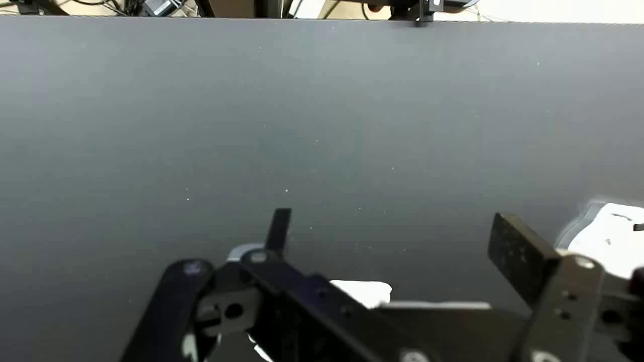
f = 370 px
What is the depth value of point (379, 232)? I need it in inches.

19.8 in

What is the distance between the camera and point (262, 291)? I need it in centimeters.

10.4 cm

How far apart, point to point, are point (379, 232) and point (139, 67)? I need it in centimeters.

36.0 cm

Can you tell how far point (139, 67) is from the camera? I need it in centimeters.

42.9 cm

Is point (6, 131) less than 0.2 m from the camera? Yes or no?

no

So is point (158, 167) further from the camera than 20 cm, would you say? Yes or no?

yes

